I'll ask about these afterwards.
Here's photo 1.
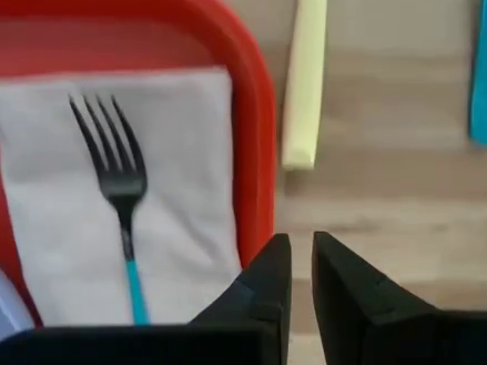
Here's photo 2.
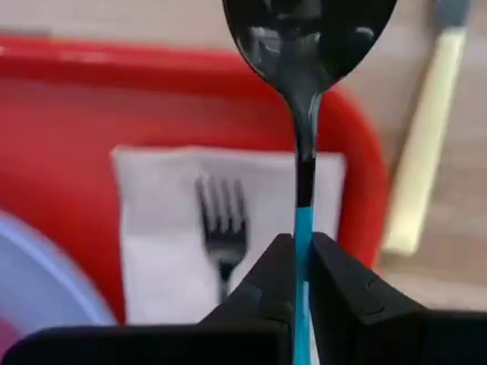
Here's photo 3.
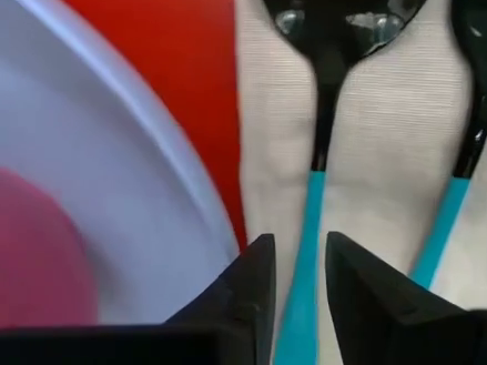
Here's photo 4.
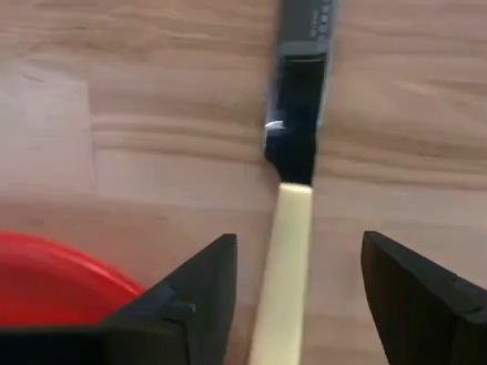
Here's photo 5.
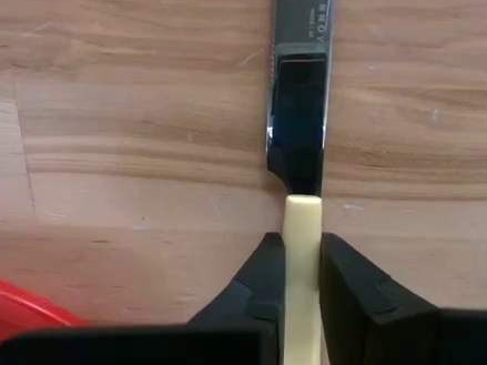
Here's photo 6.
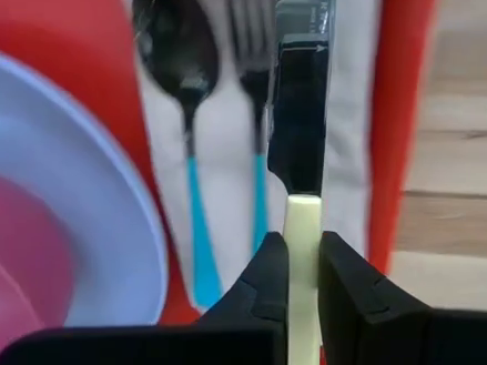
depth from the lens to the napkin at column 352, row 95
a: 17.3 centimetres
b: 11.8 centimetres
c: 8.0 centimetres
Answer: a
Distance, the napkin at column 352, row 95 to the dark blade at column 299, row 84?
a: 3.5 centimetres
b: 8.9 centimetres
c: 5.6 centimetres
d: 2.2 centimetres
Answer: b
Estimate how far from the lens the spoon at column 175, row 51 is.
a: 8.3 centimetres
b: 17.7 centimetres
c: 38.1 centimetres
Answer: b
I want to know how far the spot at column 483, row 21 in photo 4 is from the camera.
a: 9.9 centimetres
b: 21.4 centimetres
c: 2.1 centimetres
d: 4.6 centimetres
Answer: a
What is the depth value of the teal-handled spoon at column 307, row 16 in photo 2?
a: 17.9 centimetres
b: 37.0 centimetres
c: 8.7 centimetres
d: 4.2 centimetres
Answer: c
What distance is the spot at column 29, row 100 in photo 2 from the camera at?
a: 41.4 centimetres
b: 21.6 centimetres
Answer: b
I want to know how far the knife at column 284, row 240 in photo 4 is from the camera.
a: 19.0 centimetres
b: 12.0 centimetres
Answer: b
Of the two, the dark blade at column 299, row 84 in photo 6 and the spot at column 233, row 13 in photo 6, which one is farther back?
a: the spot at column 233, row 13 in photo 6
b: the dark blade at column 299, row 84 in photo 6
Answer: a
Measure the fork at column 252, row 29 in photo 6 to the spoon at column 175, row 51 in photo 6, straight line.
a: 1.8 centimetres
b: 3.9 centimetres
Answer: b
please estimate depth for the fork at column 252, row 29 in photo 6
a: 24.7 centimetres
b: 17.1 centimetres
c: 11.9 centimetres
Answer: b
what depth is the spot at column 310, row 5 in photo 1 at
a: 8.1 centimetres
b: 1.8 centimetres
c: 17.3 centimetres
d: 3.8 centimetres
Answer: c
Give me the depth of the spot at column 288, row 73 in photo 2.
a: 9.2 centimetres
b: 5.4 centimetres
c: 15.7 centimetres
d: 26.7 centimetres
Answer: a
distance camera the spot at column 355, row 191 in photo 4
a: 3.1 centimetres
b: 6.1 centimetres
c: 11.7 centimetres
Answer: c
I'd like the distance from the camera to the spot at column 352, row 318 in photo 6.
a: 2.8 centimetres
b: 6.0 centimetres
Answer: b
